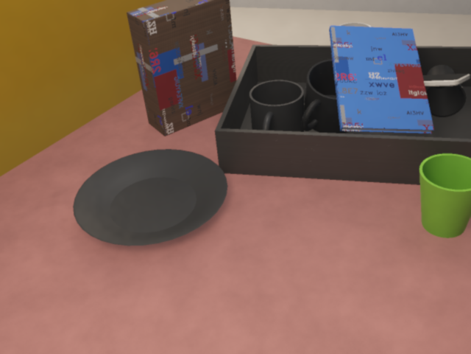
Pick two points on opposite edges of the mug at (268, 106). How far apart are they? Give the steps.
Physical size ≈ 8.1 cm
Opposite edges: (250, 106), (303, 106)
Size in the image = 303 - 250 = 53 px
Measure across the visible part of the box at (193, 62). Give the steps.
Physical size ≈ 16.3 cm
Opposite edges: (138, 73), (234, 54)
Size in the image = sqrt((234 - 138)^2 + (73 - 54)^2) = 98 px
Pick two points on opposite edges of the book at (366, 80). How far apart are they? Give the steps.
Physical size ≈ 13.7 cm
Opposite edges: (335, 84), (422, 74)
Size in the image = sqrt((422 - 335)^2 + (84 - 74)^2) = 88 px
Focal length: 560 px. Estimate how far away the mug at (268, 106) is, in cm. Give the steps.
Distance from the camera = focal length * physical size / size in the image = 560 * 8.1 / 53 = 85.6 cm
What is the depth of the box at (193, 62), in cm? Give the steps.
Distance from the camera = focal length * physical size / size in the image = 560 * 16.3 / 98 = 93.1 cm
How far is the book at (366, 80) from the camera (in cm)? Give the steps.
Distance from the camera = focal length * physical size / size in the image = 560 * 13.7 / 88 = 87.2 cm
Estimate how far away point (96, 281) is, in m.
0.686
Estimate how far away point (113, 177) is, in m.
0.836
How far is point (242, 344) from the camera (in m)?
0.595
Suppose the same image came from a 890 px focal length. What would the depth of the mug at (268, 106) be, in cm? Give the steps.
Distance from the camera = focal length * physical size / size in the image = 890 * 8.1 / 53 = 136.0 cm
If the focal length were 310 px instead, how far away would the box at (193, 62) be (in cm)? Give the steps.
Distance from the camera = focal length * physical size / size in the image = 310 * 16.3 / 98 = 51.6 cm
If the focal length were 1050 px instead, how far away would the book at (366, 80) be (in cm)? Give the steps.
Distance from the camera = focal length * physical size / size in the image = 1050 * 13.7 / 88 = 163.5 cm
